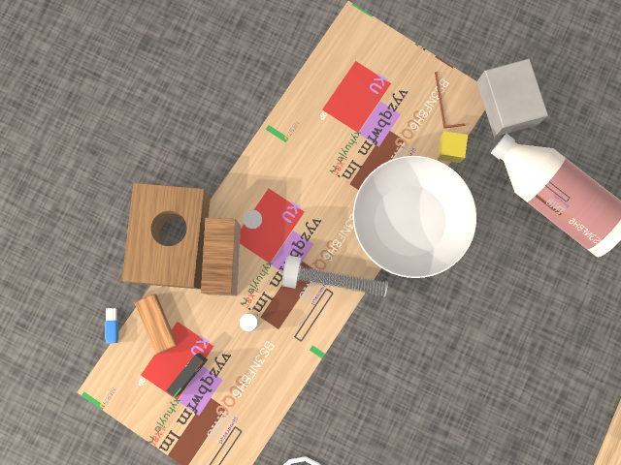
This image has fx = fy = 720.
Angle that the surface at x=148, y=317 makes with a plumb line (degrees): 90 deg
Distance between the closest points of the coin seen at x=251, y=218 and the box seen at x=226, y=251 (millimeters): 5 mm
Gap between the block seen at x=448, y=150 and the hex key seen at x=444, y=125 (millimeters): 12 mm
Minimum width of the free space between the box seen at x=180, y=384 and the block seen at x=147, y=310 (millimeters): 27 mm
